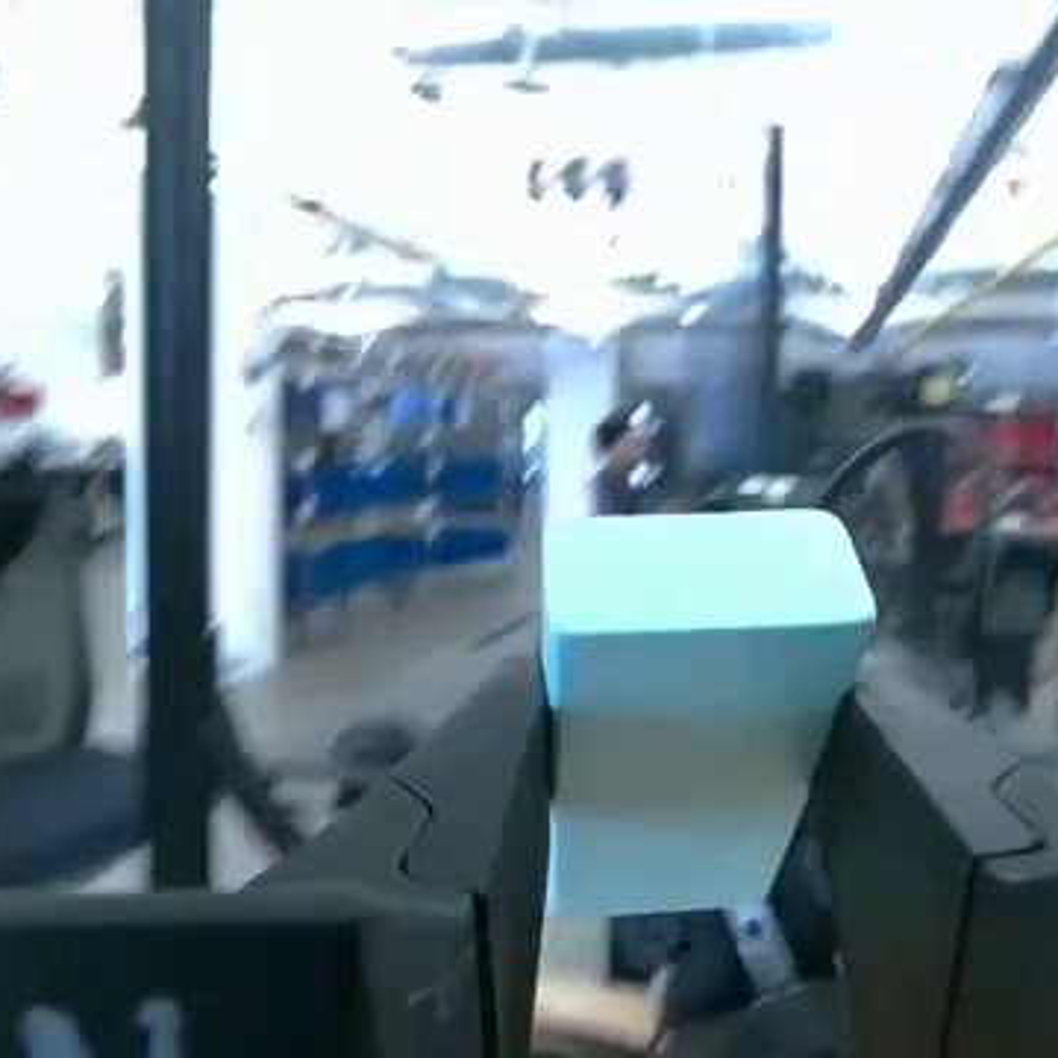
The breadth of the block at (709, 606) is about 2.6 centimetres.
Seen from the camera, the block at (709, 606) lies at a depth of 8.4 centimetres.
